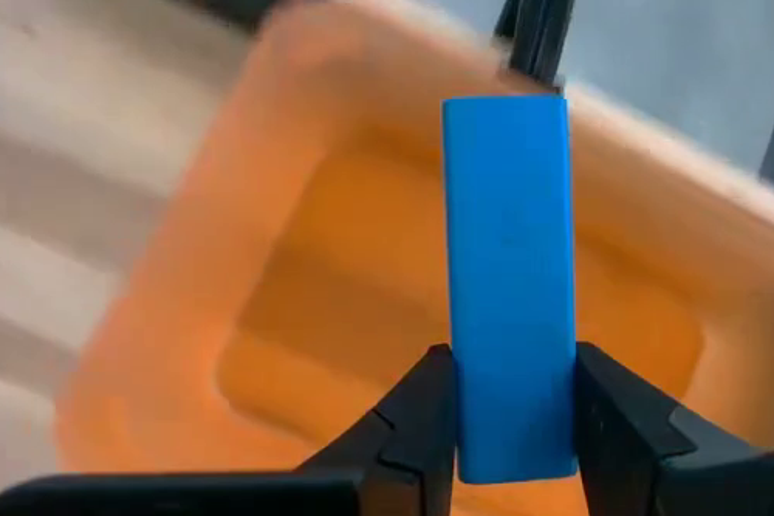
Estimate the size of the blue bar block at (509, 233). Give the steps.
Actual span ≈ 7.3 cm
Edge pixels: (504, 96), (520, 480)
Span in pixels = √((520 − 504)² + (480 − 96)²) = 384 px
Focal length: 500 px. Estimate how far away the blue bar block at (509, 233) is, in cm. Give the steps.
Distance = focal length × actual span / span in pixels = 500 × 7.3 / 384 = 9.5 cm
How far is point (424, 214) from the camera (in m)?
0.187
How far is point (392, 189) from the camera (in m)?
0.186
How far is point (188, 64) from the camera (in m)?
0.176
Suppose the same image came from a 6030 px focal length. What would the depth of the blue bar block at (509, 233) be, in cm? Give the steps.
Distance = focal length × actual span / span in pixels = 6030 × 7.3 / 384 = 114.6 cm
